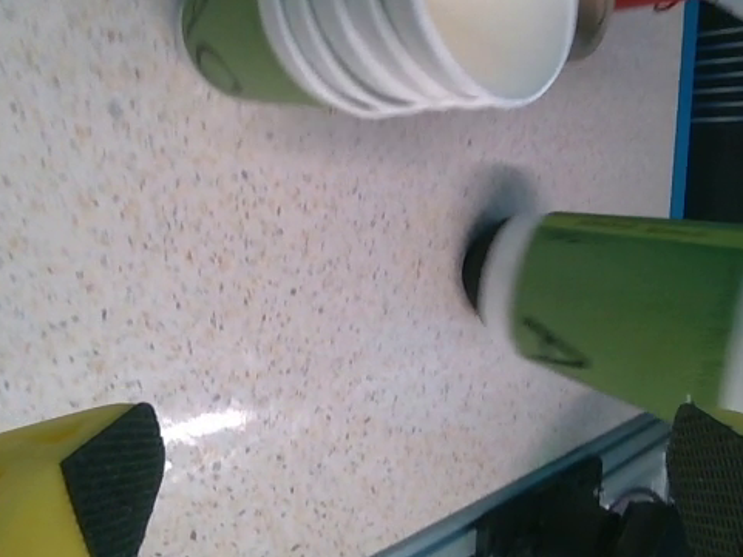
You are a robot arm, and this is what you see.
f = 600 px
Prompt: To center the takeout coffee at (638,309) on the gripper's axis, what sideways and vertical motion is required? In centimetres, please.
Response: right: 7.9, down: 5.4

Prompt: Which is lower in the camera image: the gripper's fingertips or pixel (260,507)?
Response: pixel (260,507)

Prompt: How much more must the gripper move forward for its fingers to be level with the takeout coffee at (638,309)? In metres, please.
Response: 0.109

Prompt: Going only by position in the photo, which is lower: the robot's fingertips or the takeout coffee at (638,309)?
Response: the robot's fingertips

